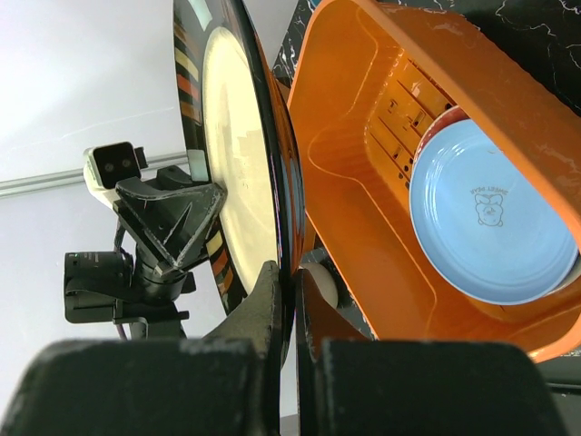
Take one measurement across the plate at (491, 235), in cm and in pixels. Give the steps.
Real size ≈ 19.7 cm
Edges: (420, 156), (544, 294)
Size in pixels = √((544 - 420)² + (294 - 156)²) = 186 px
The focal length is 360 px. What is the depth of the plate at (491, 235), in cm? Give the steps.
Distance = focal length · real size / size in pixels = 360 · 19.7 / 186 = 38.1 cm
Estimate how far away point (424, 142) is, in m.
0.430
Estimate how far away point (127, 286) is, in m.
0.378
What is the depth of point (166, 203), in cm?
31.1
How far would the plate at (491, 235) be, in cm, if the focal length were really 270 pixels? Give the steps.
Distance = focal length · real size / size in pixels = 270 · 19.7 / 186 = 28.6 cm
